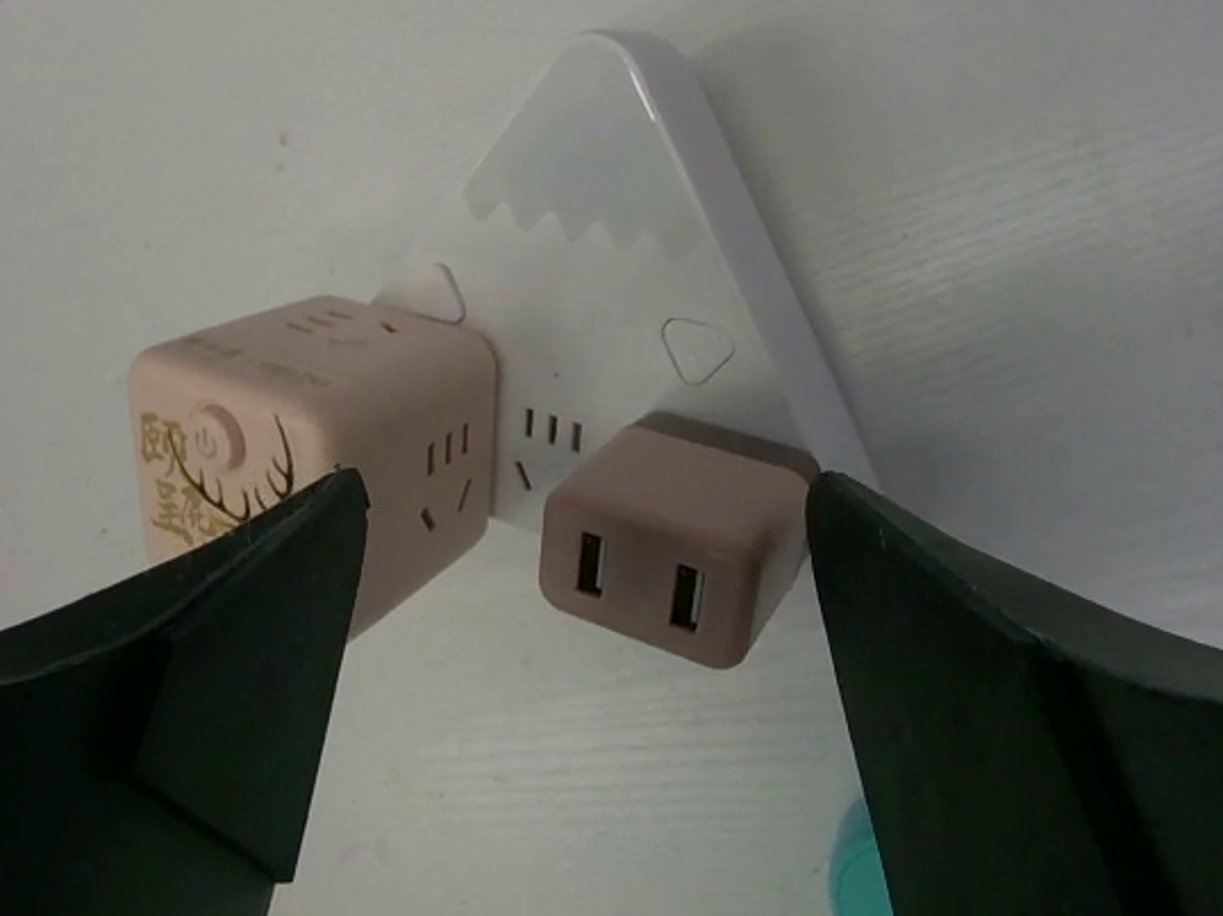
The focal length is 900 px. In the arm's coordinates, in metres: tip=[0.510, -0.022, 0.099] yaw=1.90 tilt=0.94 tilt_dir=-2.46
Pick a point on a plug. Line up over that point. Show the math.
Plug: at (674, 533)
Where the gripper would land: (601, 490)
Gap right in the image: about 0.014 m
Gap up in the image: about -0.006 m
Image right, in the arm's axes = (cos(yaw), sin(yaw)) = (cos(1.90), sin(1.90)) = (-0.323, 0.946)
Image up, in the arm's axes = (-sin(yaw), cos(yaw)) = (-0.946, -0.323)
Move = gap right * image right + gap up * image up = 0.014 * (-0.323, 0.946) + (-0.006) * (-0.946, -0.323) = (0.001, 0.015) m
New position = tip + move = (0.510, -0.022) + (0.001, 0.015) = (0.511, -0.007) m
Length of the move = sqrt(0.001^2 + 0.015^2) = 0.015 m
Lined up already (within 0.02 m)? 0.015 < 0.02, so yes
